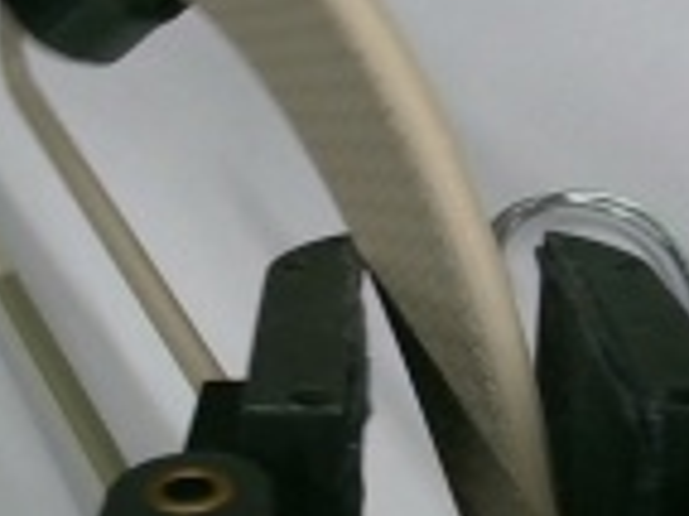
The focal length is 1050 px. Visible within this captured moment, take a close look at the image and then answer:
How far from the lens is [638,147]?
273mm

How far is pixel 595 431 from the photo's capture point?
0.084m

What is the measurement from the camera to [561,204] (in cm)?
25.9

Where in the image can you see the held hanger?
(354, 45)

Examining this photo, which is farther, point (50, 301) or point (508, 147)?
point (508, 147)

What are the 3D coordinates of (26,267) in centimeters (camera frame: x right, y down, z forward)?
(-7.4, 0.2, 24.7)

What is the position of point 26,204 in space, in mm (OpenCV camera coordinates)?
(-78, -13, 259)

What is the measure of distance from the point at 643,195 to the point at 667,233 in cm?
1.3

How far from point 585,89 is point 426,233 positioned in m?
0.210

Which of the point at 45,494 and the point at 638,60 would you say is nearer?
the point at 45,494

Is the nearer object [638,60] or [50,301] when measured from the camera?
[50,301]

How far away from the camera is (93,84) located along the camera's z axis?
0.946 feet

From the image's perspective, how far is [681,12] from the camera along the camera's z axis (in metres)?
0.310

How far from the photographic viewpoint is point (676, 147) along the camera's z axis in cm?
27.3

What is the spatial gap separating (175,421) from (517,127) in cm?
12.1

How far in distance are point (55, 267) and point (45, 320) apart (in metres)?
0.015

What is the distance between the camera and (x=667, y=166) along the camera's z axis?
0.880 feet

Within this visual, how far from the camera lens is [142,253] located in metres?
0.249
